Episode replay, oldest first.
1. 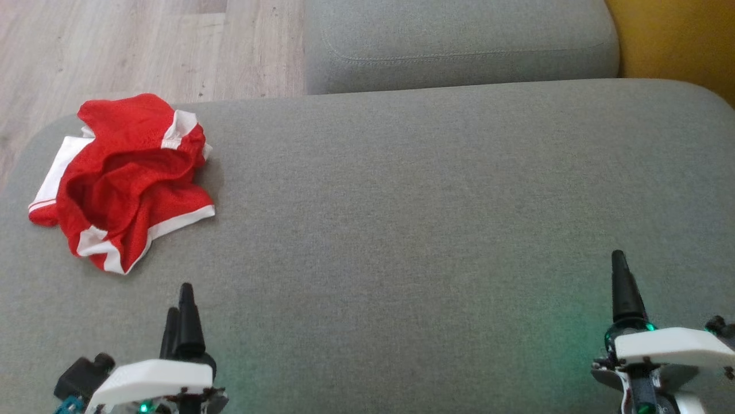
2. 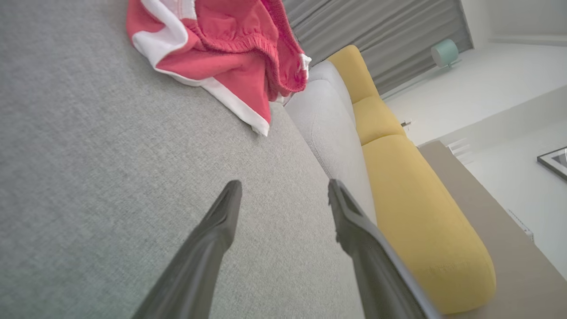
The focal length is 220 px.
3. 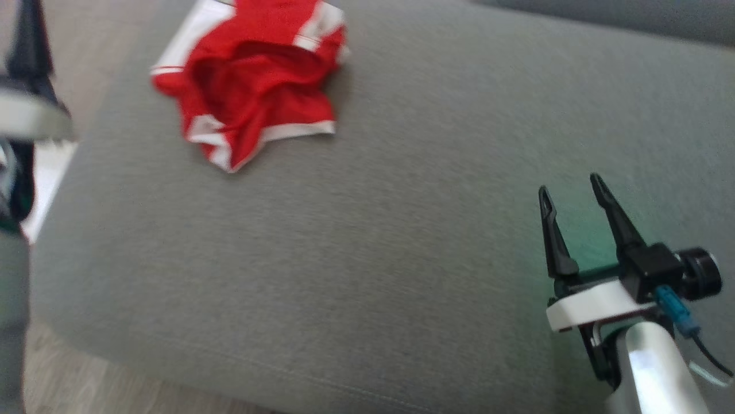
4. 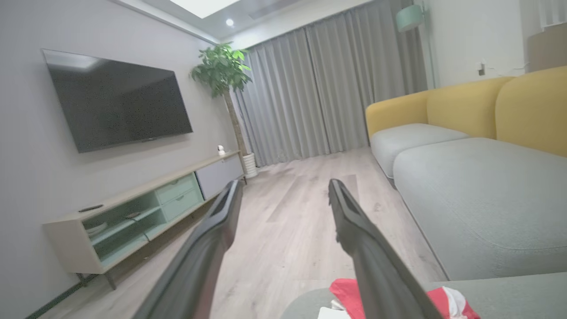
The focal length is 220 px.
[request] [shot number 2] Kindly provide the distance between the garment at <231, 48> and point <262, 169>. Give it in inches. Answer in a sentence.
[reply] My estimate is 4.9 inches.
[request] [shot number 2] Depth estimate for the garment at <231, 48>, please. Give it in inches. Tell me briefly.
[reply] 8.1 inches.
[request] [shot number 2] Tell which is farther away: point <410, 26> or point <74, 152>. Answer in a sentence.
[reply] Point <410, 26> is the farther one.
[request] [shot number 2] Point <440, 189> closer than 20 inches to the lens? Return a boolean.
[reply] false
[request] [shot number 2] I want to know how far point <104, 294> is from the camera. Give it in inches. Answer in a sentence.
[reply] It's about 4.1 inches away.
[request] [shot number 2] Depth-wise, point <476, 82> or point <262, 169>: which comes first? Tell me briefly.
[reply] Point <262, 169>, by the look of it.
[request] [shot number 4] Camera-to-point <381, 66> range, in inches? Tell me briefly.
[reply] Close to 128.4 inches.
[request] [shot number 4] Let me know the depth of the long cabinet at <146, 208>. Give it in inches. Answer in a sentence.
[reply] The long cabinet at <146, 208> sits about 68.8 inches away.
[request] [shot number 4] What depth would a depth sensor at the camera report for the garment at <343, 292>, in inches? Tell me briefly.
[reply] Roughly 16.2 inches.
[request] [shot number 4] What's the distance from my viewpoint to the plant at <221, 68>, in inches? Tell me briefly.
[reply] Around 113.3 inches.
